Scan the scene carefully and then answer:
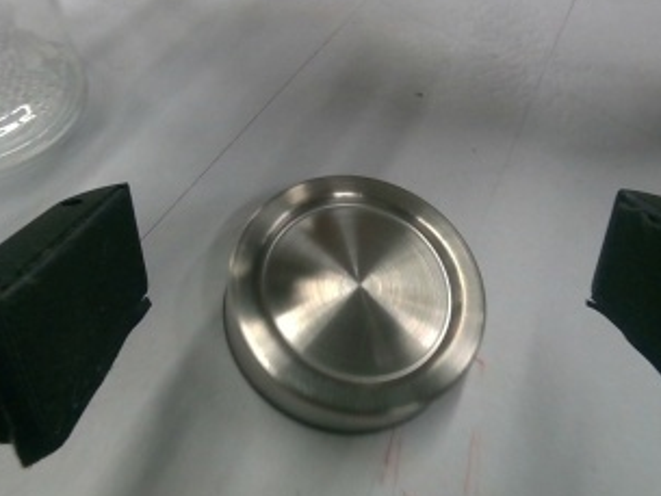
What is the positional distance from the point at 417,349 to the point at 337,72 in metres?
0.13

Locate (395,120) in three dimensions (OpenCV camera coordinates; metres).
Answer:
(0.027, -0.052, 0.191)

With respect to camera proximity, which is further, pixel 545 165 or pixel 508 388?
pixel 545 165

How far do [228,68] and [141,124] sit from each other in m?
0.04

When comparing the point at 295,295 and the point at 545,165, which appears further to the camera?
the point at 545,165

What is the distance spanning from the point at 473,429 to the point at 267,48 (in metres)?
0.17

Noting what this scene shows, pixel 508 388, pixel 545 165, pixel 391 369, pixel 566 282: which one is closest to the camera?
pixel 391 369

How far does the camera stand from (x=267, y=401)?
12.7 centimetres

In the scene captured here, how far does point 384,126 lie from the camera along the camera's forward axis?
0.617 feet

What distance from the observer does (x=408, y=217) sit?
144 mm

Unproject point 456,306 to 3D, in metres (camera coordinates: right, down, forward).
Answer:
(0.036, 0.017, 0.132)

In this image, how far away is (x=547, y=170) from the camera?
193 millimetres

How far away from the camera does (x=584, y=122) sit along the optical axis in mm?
213

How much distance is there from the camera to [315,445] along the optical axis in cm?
12.4

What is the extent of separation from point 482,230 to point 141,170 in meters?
0.12

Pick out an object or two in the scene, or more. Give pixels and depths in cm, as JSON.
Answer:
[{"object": "lid", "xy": [354, 304], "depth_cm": 12.7}]

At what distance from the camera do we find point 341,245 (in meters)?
0.14

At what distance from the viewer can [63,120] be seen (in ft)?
0.53
